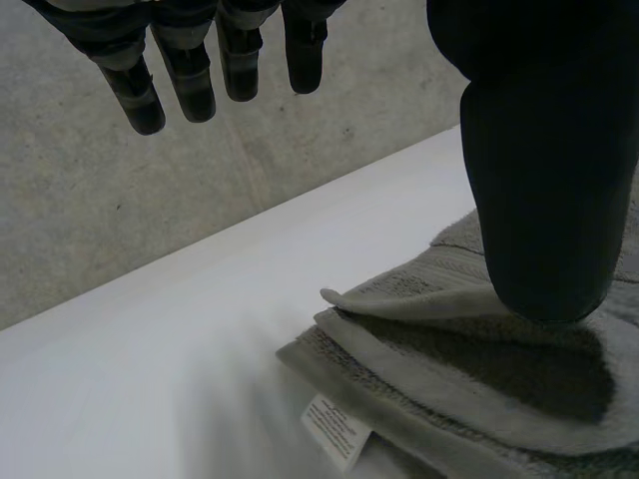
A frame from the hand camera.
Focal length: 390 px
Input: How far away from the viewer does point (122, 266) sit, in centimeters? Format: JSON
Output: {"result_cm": 61}
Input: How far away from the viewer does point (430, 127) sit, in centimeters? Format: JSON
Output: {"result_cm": 83}
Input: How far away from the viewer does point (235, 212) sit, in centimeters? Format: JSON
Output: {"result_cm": 68}
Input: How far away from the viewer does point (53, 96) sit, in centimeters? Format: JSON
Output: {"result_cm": 53}
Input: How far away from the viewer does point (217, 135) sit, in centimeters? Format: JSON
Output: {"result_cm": 64}
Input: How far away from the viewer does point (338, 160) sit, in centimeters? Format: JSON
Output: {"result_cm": 75}
